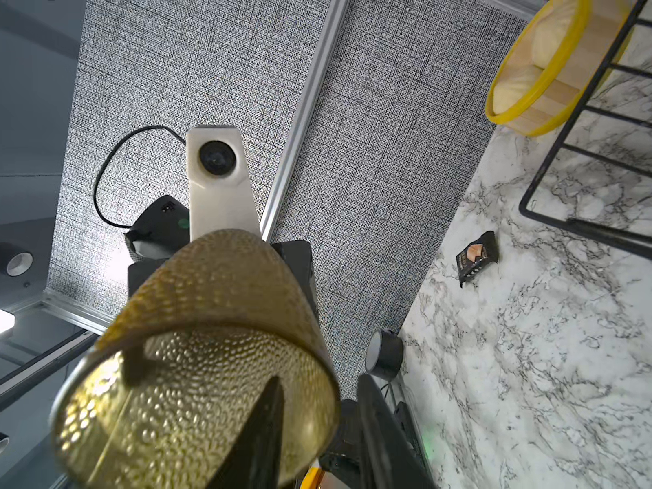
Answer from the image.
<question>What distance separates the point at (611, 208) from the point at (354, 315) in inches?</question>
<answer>About 21.6 inches.</answer>
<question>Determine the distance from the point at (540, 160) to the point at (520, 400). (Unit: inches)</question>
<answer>About 12.2 inches.</answer>
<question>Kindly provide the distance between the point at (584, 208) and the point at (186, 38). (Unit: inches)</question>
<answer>About 31.3 inches.</answer>
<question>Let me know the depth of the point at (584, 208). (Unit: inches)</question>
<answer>About 12.2 inches.</answer>
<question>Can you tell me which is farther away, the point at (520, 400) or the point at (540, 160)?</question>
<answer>The point at (540, 160).</answer>
